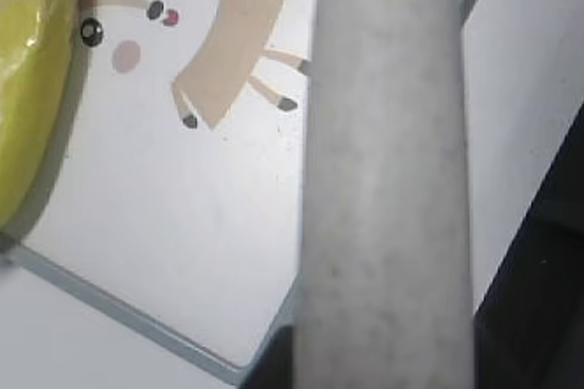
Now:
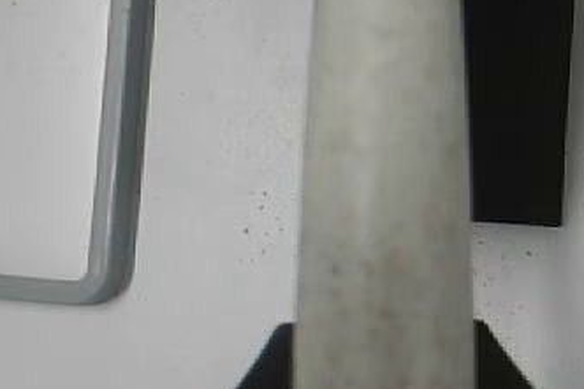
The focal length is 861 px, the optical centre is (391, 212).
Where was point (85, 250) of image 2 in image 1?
[254, 345]
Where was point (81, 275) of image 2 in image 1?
[244, 363]
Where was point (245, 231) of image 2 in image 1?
hidden
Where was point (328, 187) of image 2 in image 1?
moved
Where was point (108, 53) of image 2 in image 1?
hidden
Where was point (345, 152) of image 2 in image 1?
moved
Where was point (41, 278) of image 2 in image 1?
[211, 351]
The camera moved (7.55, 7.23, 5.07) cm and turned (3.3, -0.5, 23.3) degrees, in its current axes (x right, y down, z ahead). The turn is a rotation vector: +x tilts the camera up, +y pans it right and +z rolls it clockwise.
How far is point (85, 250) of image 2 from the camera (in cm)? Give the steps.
Same point in image 1: (254, 345)
Lens distortion: small
Without the rotation = (254, 345) rotated by (-3.3, 0.5, -23.3) degrees = (334, 437)
Shift in x = 334 - 85 = 249 px
Pixels from centre = 334 - 391 = -57 px
Depth = (focal length * move right - pixels from centre * move ahead) / shift = (861 * 7.55 - (-57) * 5.07) / 249 = (6500.55 - (-288.99)) / 249 = 6789.54 / 249 = 27.3 cm
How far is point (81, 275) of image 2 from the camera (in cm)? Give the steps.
Same point in image 1: (244, 363)
Lens distortion: small
Without the rotation = (244, 363) rotated by (-3.3, 0.5, -23.3) degrees = (332, 458)
Shift in x = 332 - 81 = 251 px
Pixels from centre = 332 - 391 = -59 px
Depth = (focal length * move right - pixels from centre * move ahead) / shift = (861 * 7.55 - (-59) * 5.07) / 251 = (6500.55 - (-299.13)) / 251 = 6799.68 / 251 = 27.1 cm
